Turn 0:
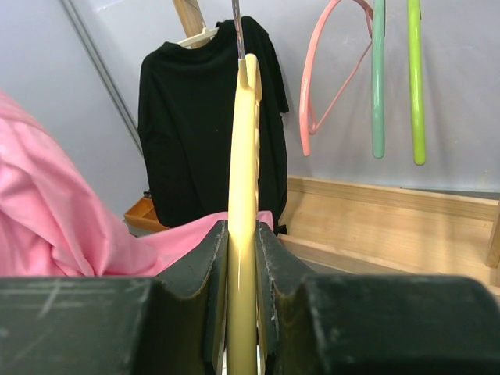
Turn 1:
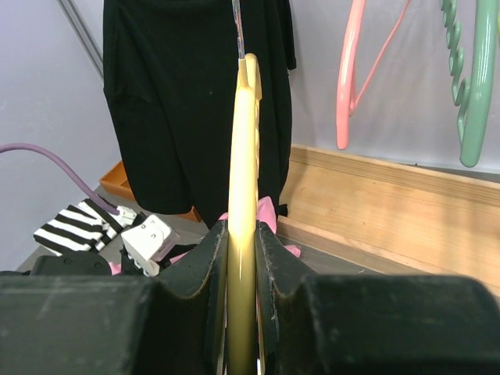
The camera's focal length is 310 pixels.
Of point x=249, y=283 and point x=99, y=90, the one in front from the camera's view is point x=249, y=283.
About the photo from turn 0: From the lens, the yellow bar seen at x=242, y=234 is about 122 millimetres away.
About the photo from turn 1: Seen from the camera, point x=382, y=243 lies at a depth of 581 millimetres.
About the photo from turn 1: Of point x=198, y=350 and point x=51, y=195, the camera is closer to point x=198, y=350.
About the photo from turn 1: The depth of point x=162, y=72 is 381 millimetres.
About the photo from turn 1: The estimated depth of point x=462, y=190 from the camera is 597 millimetres.
